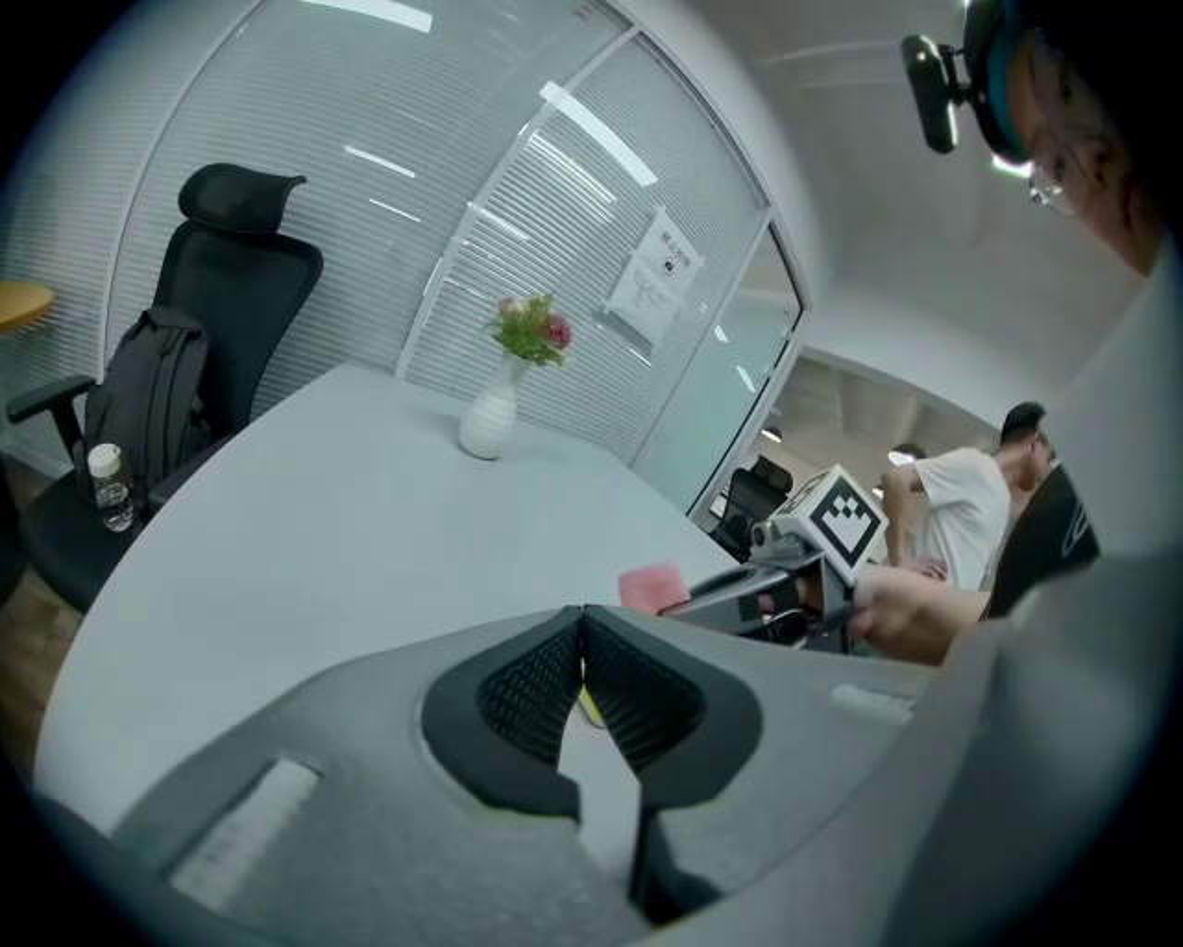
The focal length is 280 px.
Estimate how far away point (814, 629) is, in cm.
15.2
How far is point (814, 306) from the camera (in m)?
1.709
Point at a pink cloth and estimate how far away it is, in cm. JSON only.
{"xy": [651, 587], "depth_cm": 21.0}
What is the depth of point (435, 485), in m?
0.368
